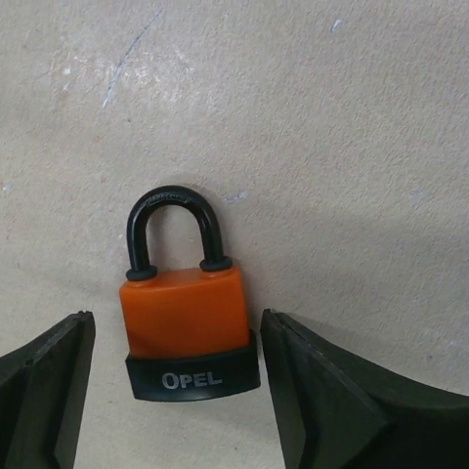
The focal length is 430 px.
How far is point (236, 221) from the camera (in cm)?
14.7
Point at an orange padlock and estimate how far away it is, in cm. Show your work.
Location: (192, 344)
Edges: (174, 186), (196, 400)
Span in pixels = √((196 − 174)² + (400 − 186)²) = 215 px
Actual span ≈ 7.2 cm
Distance from the camera = focal length × actual span ÷ span in pixels = 430 × 7.2 ÷ 215 = 14.4 cm
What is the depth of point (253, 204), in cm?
14.4
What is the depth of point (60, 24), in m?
0.14
